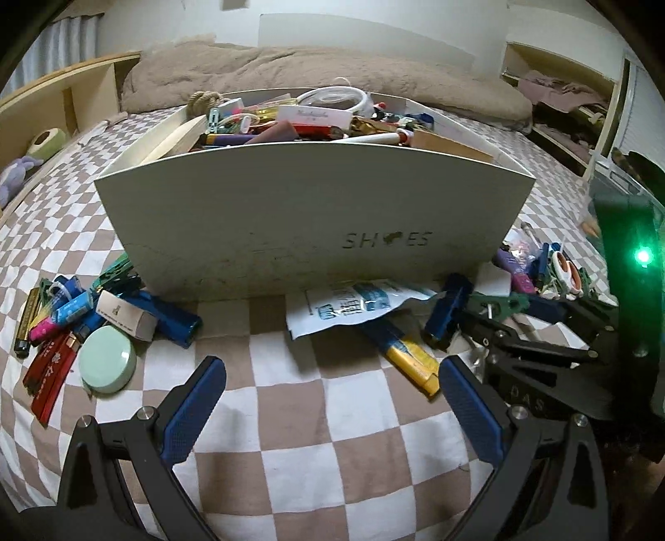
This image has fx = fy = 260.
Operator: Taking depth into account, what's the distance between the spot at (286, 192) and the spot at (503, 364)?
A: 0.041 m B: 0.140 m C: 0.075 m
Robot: B: 0.140 m
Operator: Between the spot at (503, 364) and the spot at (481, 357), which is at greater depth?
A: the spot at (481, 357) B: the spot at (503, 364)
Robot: A: the spot at (481, 357)
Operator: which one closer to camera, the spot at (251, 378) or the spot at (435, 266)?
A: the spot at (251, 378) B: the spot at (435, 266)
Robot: A: the spot at (251, 378)
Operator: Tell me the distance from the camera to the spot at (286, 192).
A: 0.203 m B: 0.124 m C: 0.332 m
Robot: B: 0.124 m
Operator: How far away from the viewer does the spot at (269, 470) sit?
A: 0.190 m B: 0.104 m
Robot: B: 0.104 m
